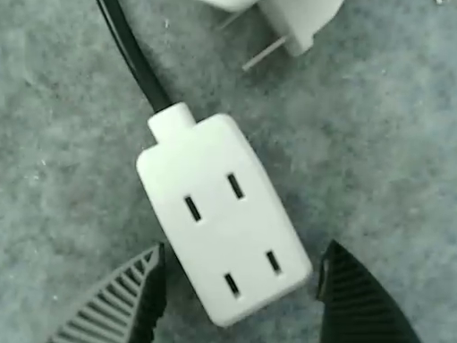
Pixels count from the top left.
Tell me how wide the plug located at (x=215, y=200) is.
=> 0.024 m
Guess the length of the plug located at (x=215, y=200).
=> 0.045 m
